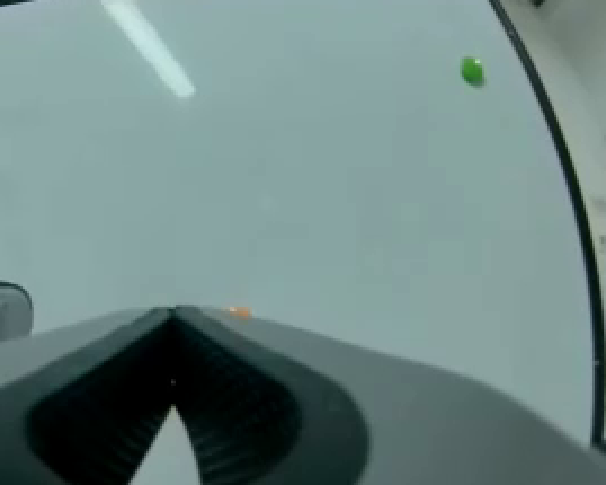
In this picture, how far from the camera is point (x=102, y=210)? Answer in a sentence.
From the viewpoint of this photo, point (x=102, y=210) is 26.6 centimetres away.

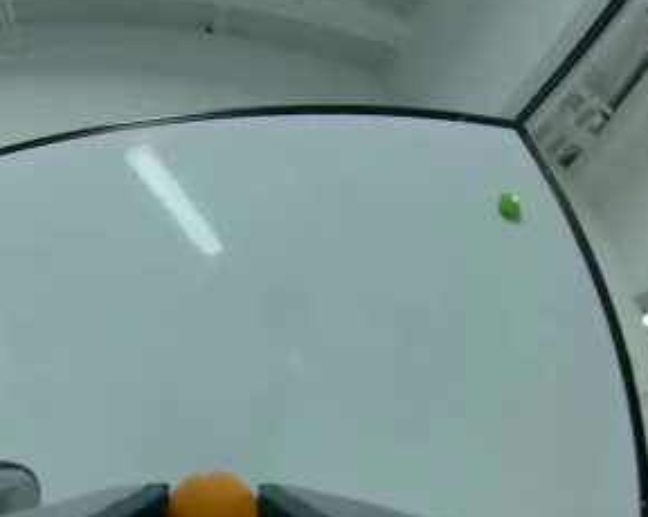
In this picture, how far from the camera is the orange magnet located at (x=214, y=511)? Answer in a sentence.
From the viewpoint of this photo, the orange magnet located at (x=214, y=511) is 8.8 centimetres away.

